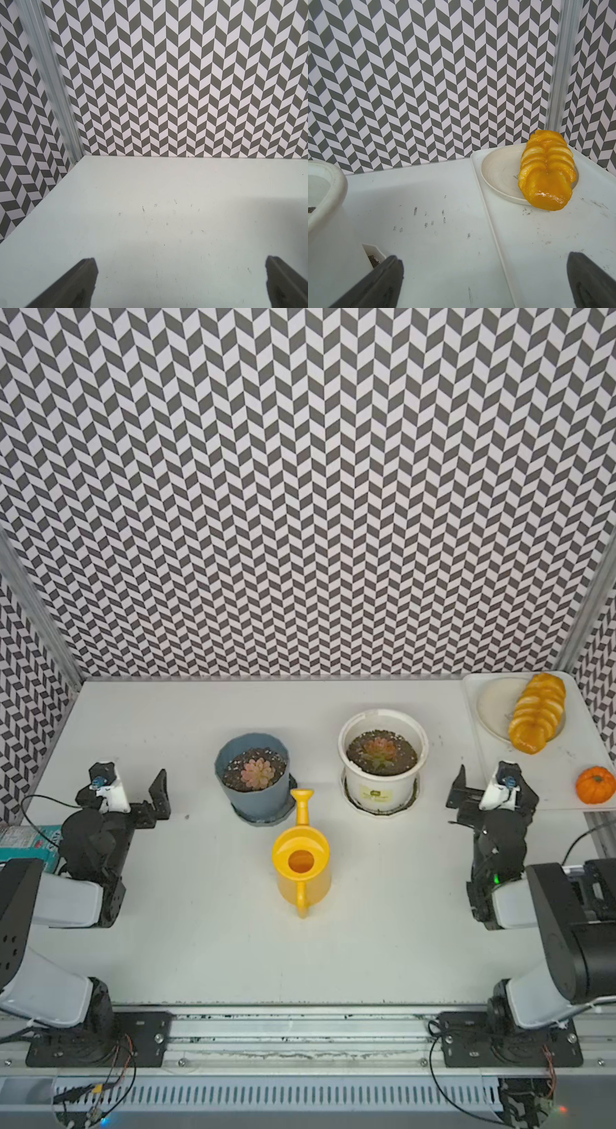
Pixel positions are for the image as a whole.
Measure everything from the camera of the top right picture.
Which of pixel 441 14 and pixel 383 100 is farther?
pixel 383 100

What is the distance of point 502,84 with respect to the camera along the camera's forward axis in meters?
0.420

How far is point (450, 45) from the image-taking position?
37.7 cm

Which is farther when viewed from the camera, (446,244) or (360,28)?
(360,28)

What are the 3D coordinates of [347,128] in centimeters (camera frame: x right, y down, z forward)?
(-26.8, -5.5, 42.9)

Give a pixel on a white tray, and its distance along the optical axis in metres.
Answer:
(535,240), 0.245 metres

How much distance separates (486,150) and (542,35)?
28.0 cm

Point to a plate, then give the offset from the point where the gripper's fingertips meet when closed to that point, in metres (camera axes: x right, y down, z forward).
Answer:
(498, 170), offset (0.084, -0.016, 0.319)

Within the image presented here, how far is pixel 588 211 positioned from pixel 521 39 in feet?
1.167

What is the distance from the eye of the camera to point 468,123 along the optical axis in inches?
17.77

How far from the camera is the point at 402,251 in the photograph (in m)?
0.260

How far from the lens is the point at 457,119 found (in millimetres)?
445

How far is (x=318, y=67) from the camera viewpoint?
1.222 feet

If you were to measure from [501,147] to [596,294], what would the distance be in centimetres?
41.0

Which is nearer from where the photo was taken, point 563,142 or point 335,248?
point 335,248

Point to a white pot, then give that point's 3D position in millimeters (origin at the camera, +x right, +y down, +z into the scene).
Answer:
(333,176), at (-119, 20, 168)

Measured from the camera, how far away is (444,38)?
0.370m

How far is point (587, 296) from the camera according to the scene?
6.8 centimetres

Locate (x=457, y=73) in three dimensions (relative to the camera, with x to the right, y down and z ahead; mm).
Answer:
(-8, -170, 400)

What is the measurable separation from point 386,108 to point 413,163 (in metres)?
0.148
